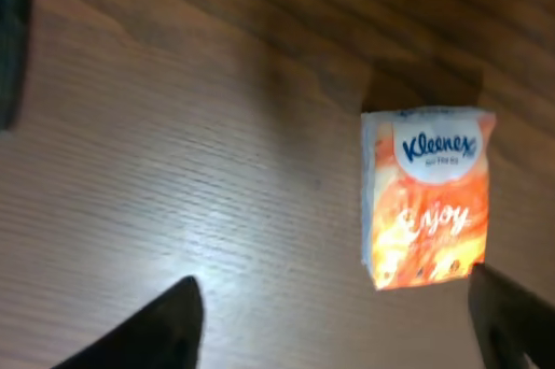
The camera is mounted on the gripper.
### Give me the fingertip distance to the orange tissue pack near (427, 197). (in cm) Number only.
6.3

